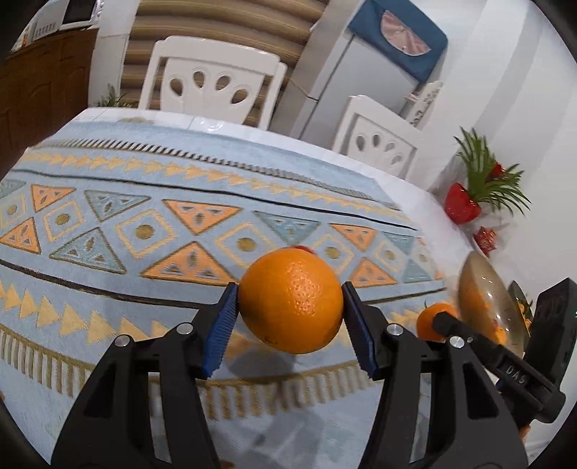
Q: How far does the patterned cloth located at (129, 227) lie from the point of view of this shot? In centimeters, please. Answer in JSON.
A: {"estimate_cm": 16.7}
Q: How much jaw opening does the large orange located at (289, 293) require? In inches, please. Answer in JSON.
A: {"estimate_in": 2.0}
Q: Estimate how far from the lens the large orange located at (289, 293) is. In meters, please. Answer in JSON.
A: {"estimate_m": 0.092}
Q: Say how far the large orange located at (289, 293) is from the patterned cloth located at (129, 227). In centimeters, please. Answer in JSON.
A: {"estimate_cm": 16.8}
